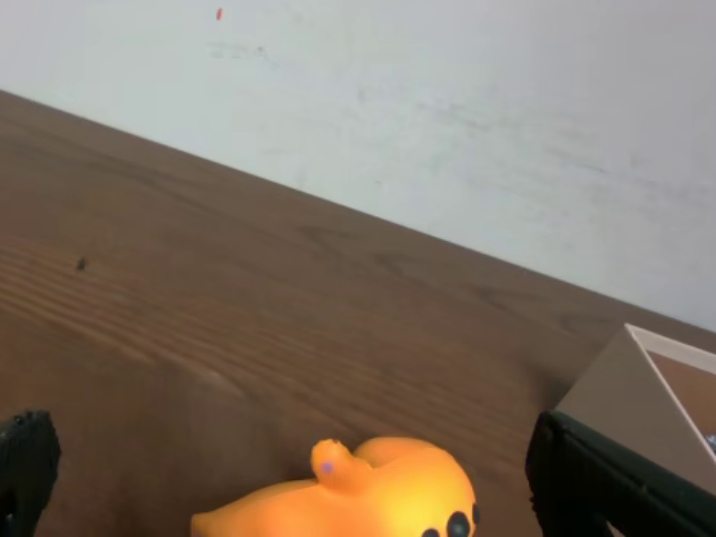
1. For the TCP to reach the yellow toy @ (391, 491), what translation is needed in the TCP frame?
Right 4.7 centimetres, down 11.0 centimetres and forward 7.7 centimetres.
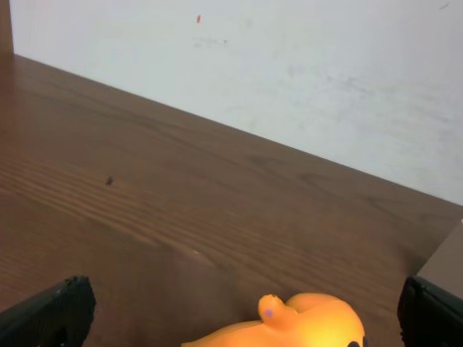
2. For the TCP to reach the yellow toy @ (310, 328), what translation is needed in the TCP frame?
Right 4.6 centimetres, down 10.8 centimetres and forward 7.6 centimetres.
